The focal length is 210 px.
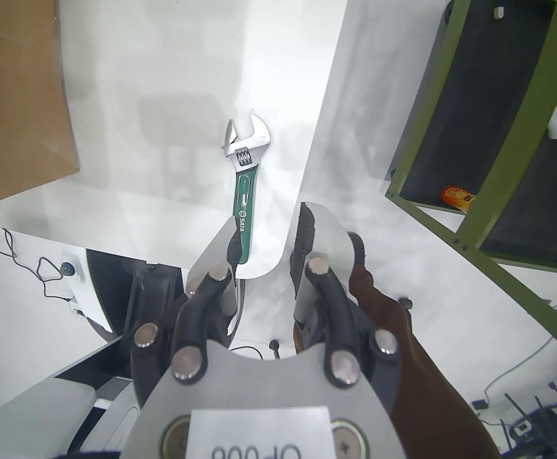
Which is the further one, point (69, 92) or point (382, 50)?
point (382, 50)

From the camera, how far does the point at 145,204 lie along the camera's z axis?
224 mm

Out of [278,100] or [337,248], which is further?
[278,100]

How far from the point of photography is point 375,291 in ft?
2.550

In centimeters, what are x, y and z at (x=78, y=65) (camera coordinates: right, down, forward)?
(-16.6, -13.8, 16.6)

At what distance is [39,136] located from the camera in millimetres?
162

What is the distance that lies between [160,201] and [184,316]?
18.2cm

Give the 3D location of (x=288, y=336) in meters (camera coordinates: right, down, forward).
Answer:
(0.102, 0.617, 1.140)

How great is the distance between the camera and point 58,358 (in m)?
1.425

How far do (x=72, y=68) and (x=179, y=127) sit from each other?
0.348 ft

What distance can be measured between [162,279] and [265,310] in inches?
22.33

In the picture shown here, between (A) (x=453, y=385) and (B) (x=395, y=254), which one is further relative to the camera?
(A) (x=453, y=385)

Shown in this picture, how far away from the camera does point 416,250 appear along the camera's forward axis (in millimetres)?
894

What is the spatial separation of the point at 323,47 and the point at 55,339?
2.136 m

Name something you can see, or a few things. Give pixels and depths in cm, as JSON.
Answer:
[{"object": "wrench", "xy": [243, 173], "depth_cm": 19.2}]

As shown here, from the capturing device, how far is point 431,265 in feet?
3.027

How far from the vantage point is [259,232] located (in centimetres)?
22.8

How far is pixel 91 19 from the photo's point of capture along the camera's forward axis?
14.9cm
